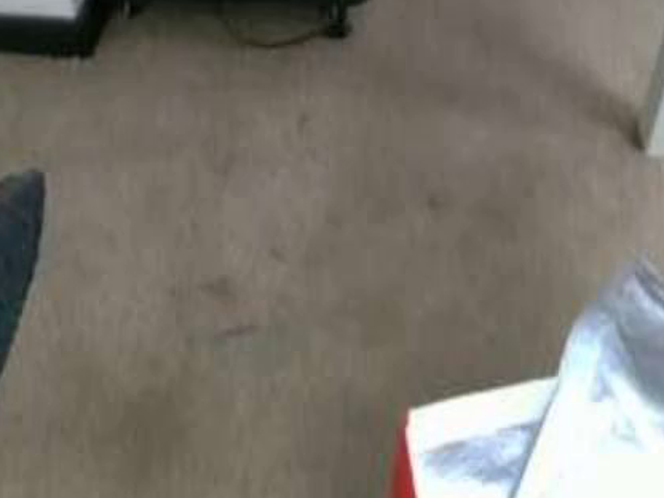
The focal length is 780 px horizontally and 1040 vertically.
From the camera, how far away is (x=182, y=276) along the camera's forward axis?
0.883 m

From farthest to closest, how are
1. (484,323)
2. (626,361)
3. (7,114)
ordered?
(7,114), (484,323), (626,361)

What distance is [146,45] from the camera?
3.665 feet

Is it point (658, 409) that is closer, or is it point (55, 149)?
point (658, 409)

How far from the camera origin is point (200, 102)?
1.051 metres

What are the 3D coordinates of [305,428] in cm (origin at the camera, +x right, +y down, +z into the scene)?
(-2.7, 13.2, 77.9)

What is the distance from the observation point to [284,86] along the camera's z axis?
1073mm

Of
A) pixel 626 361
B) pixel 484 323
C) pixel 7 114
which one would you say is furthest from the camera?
pixel 7 114

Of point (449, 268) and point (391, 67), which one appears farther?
point (391, 67)

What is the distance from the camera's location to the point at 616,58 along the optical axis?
1130 mm

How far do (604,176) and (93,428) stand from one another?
2.141 ft

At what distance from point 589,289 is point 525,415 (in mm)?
487

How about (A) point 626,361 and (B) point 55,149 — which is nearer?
(A) point 626,361

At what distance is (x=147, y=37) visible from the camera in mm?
1132

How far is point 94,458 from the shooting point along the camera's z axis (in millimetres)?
751

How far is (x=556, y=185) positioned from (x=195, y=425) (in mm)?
499

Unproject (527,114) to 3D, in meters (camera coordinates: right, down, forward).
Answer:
(0.264, -0.138, 1.057)

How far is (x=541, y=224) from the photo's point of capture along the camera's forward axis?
942mm

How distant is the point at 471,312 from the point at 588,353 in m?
0.397

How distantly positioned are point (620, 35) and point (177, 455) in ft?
2.646

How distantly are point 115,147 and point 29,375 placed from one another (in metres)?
0.281

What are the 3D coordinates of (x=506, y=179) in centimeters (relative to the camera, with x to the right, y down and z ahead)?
(21.8, -6.6, 98.3)

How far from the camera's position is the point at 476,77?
1.099 m
